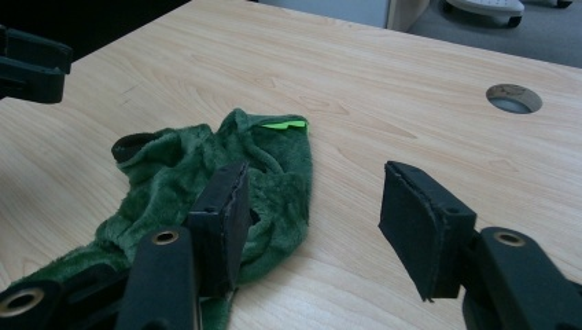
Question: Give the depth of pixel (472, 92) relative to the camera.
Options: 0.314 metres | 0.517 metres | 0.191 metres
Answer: 0.314 metres

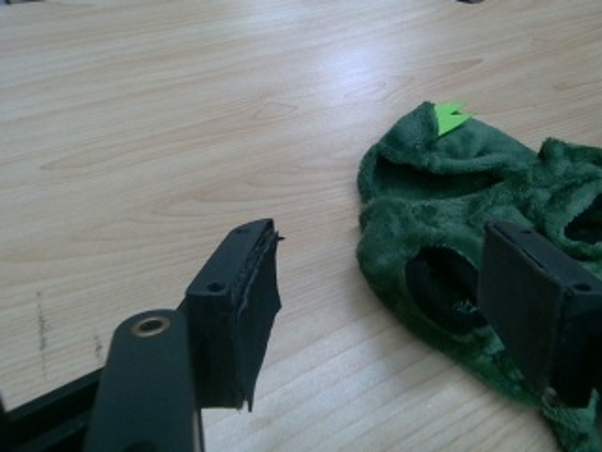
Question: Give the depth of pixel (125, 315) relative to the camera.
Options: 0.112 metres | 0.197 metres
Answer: 0.197 metres

